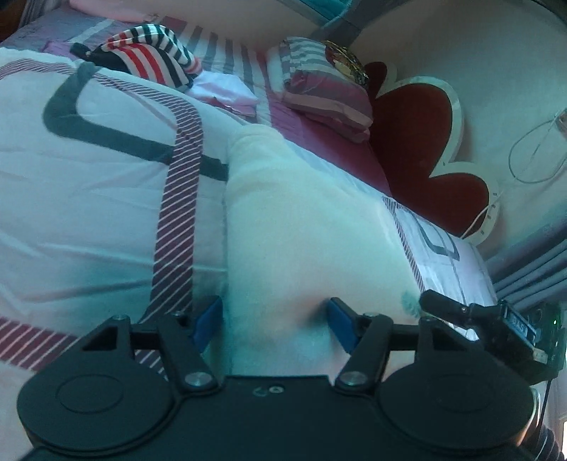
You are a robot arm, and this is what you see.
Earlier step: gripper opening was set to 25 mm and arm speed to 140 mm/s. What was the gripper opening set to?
25 mm

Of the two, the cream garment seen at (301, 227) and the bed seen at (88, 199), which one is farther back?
The cream garment.

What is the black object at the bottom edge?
A gripper

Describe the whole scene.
A black gripper is held over a bed covered with a white, dark-patterned sheet, with a pale piece of cloth lying on it. Striped fabrics and a pillow lie farther back, near a red heart-shaped headboard with a white edge. Another dark mechanical device is visible at the right, in front of grey curtains.

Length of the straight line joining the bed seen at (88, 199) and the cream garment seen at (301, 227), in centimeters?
Approx. 13.8 cm.

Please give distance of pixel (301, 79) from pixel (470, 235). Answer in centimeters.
Approx. 97.6 cm.

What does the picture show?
A robot gripper's view of a bed with a pale cloth spread on its patterned sheet.

